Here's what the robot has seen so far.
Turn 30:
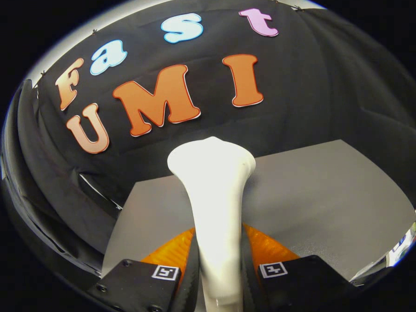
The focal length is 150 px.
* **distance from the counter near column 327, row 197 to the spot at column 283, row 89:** 0.766 metres
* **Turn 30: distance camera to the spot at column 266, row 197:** 0.215 metres
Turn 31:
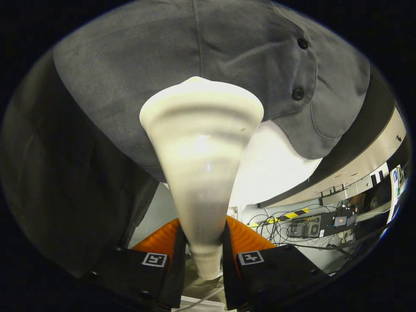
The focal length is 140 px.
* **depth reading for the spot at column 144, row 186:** 1.077 metres
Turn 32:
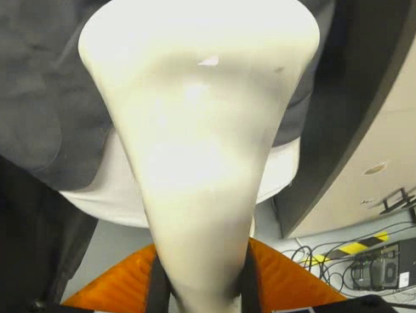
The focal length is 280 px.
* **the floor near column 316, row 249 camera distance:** 1.098 metres
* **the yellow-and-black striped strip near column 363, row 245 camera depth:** 1.063 metres
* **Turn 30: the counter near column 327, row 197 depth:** 0.169 metres
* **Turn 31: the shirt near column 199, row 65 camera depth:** 0.092 metres
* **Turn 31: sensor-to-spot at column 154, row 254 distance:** 0.061 metres
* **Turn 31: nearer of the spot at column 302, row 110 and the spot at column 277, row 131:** the spot at column 302, row 110
